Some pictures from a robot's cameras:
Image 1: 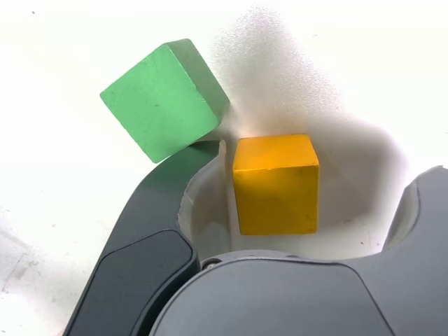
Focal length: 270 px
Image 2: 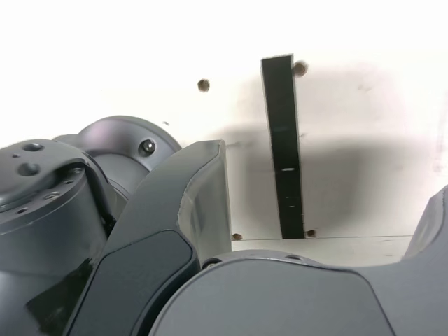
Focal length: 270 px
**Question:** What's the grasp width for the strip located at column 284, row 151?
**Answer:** 1.9 cm

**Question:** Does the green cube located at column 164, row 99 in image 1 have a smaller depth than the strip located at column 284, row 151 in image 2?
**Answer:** yes

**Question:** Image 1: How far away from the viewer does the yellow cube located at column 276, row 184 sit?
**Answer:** 12.3 cm

